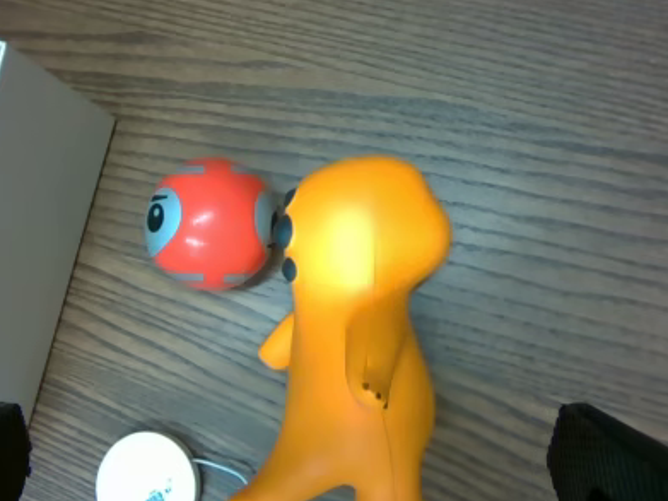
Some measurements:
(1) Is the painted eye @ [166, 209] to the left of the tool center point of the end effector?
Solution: Yes.
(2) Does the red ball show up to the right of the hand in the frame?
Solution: No.
